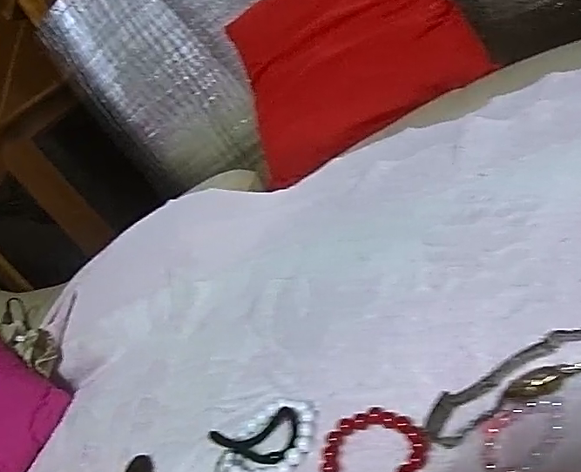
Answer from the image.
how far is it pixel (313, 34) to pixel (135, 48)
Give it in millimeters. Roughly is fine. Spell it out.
Four hundred sixty millimetres
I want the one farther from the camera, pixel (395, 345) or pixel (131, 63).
Pixel (131, 63)
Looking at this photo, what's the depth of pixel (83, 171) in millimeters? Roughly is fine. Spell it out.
One thousand one hundred ninety millimetres
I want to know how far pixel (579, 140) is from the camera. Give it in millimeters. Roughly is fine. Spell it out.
Three hundred forty-five millimetres
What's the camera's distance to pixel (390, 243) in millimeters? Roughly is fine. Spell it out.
Four hundred six millimetres
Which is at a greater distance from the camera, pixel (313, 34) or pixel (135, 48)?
Pixel (135, 48)
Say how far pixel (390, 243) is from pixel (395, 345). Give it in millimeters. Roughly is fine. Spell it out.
One hundred sixteen millimetres
